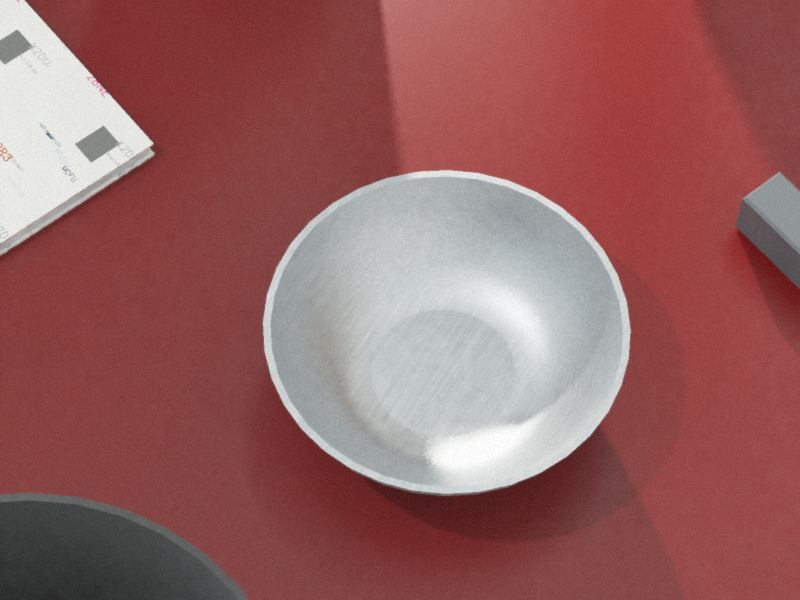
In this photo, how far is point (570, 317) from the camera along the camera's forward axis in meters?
1.019

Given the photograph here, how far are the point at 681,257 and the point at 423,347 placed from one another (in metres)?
0.123

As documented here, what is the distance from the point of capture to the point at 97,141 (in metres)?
1.068

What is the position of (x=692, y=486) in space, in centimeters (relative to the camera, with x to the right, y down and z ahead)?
(12.1, 7.7, 100.1)

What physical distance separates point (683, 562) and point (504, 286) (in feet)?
0.467

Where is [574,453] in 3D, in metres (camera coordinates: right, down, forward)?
(0.073, 0.064, 1.008)

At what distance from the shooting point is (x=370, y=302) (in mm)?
1032

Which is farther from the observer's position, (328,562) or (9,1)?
(9,1)

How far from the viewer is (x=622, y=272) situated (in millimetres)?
1050

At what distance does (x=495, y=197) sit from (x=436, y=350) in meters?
0.070

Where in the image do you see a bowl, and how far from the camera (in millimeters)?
(446, 332), 1030 millimeters

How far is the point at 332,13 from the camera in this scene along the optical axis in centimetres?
111.5

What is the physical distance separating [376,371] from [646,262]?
0.428 feet

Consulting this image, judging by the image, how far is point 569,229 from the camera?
1.011m

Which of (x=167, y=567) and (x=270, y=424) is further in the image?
(x=270, y=424)

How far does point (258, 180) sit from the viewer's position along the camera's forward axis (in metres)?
1.070

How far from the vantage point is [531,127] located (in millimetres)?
1086

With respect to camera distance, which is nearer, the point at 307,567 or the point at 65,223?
the point at 307,567
